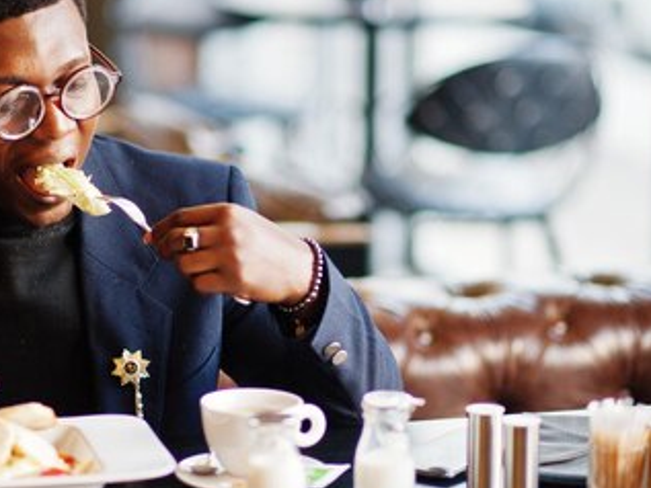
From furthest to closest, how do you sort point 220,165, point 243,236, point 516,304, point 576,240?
point 576,240
point 516,304
point 220,165
point 243,236

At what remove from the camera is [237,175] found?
8.23 ft

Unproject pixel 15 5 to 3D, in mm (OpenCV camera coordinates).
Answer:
(-343, -265, 2181)

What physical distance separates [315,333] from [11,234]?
389 millimetres

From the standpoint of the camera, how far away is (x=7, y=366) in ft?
7.66

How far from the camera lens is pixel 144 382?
237 centimetres

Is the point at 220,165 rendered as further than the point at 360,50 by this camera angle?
No

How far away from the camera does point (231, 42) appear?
8945 mm

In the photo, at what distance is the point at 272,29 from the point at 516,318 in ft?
18.2

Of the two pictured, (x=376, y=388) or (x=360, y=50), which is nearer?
(x=376, y=388)

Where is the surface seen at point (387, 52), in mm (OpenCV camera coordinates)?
(223, -696, 7207)

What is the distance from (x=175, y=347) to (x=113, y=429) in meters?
0.35

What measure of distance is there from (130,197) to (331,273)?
309 millimetres

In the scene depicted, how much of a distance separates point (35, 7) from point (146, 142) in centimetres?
280

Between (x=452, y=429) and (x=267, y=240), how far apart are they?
13.2 inches

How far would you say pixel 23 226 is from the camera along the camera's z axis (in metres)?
2.34

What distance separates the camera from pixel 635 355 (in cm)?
324

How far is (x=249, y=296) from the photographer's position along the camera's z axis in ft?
7.02

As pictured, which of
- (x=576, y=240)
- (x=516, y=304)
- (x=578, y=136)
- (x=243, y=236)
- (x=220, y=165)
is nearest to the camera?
(x=243, y=236)

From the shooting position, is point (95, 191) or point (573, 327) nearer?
point (95, 191)

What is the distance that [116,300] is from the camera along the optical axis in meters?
2.36

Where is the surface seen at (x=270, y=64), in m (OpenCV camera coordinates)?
(-0.24, -0.79, 8.75)

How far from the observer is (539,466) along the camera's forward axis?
2090 millimetres
